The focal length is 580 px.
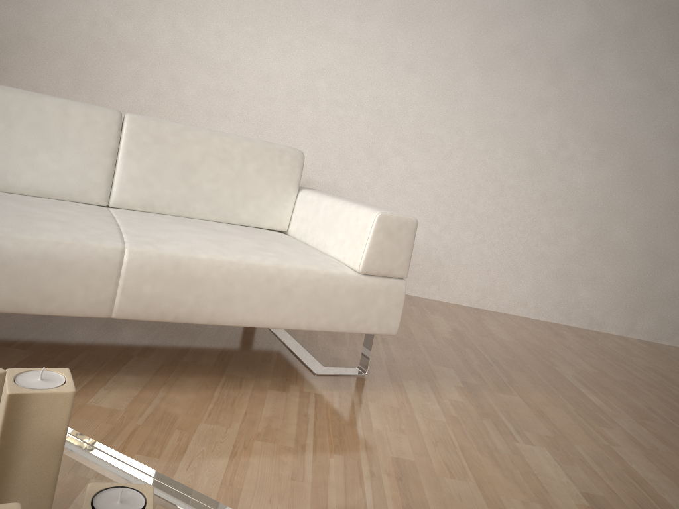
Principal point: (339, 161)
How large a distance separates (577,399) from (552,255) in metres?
1.56

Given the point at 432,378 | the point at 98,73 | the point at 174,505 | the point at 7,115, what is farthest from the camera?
the point at 98,73

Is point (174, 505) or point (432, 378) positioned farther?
point (432, 378)

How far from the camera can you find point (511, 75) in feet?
12.1

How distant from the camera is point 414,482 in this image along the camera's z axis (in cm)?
135

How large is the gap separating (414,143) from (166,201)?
191 cm

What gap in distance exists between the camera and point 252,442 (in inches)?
54.7

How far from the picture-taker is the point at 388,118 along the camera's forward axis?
3.66 m

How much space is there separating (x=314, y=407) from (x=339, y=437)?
0.55 feet

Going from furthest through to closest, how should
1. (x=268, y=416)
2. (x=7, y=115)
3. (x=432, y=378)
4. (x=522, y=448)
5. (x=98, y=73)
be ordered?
(x=98, y=73), (x=432, y=378), (x=7, y=115), (x=522, y=448), (x=268, y=416)

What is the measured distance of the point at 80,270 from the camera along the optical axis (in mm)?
1445

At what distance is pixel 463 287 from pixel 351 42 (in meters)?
1.69

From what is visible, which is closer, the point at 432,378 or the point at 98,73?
the point at 432,378

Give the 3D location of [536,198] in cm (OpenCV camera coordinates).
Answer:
(125, 23, 368)

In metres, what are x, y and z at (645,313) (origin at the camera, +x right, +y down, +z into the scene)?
(1.94, 0.97, 3.68)

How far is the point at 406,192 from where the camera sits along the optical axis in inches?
144

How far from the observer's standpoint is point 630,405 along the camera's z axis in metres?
2.27

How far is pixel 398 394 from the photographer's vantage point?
1.90m

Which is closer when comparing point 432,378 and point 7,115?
point 7,115

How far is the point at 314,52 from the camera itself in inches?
144

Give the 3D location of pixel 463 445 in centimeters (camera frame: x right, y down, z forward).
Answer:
(34, 78, 160)

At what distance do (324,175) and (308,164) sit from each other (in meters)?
0.13

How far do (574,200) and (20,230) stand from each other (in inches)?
126
